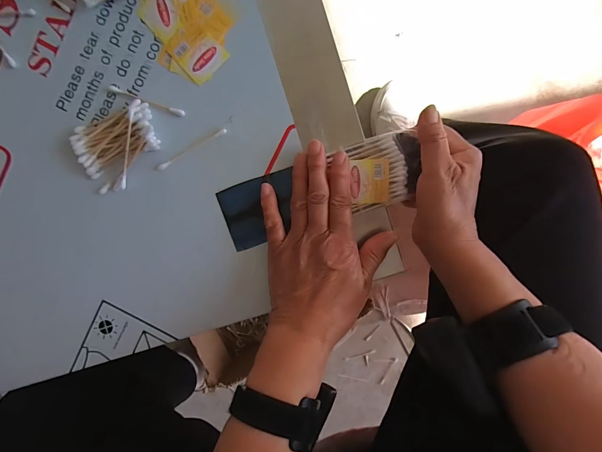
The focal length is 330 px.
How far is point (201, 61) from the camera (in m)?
0.30
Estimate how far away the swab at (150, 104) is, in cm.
30.9
